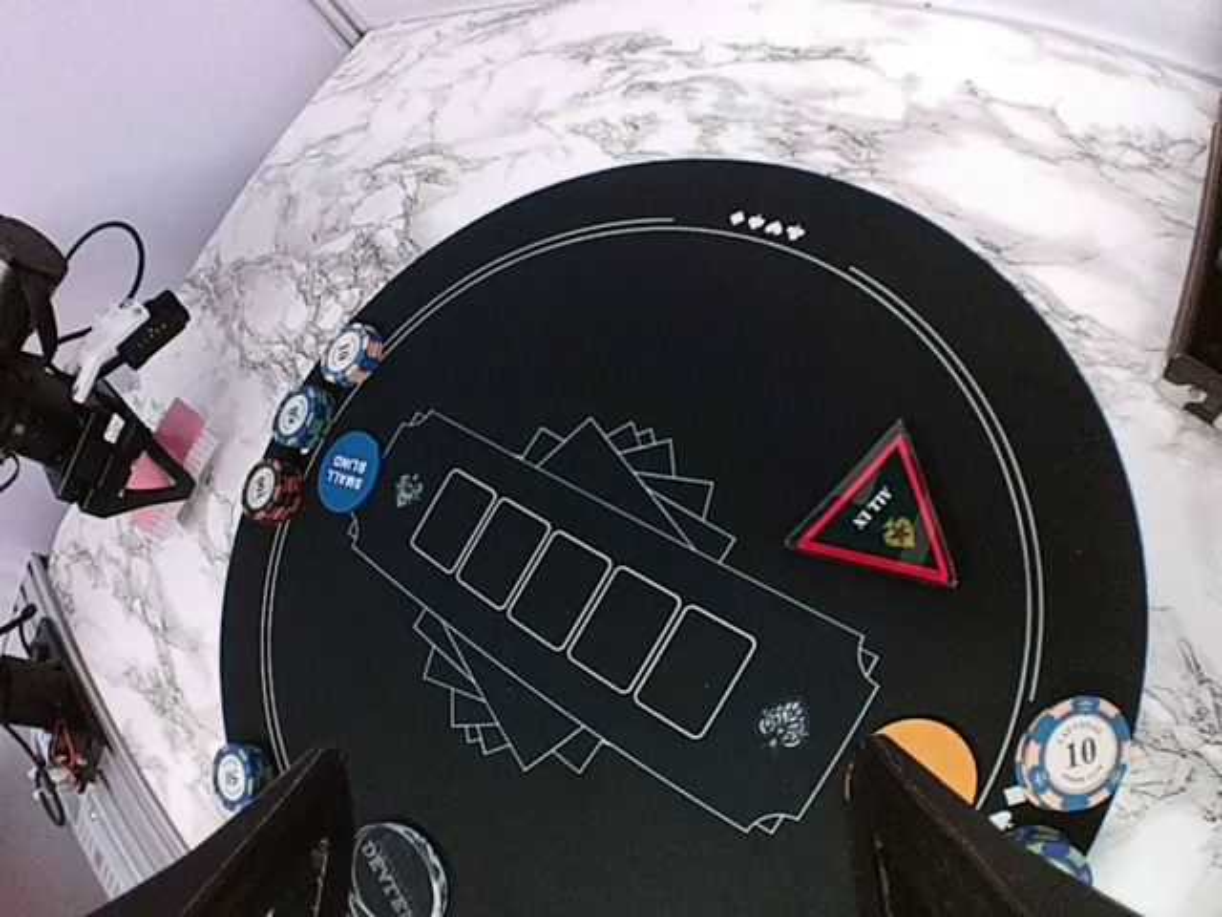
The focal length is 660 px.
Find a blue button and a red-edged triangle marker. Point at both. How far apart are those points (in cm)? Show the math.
Blue button: pixel (354, 459), depth ≈ 35.9 cm
Red-edged triangle marker: pixel (875, 524), depth ≈ 23.5 cm
Gap across the image ≈ 24.6 cm
Depth gap = 35.9 - 23.5 = 12.4 cm
Straight-line distance = √(gap across the image² + depth gap²) = √(24.6² + 12.4²) = 27.5 cm
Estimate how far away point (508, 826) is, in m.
0.25
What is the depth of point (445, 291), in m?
0.39
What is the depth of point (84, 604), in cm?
46.5
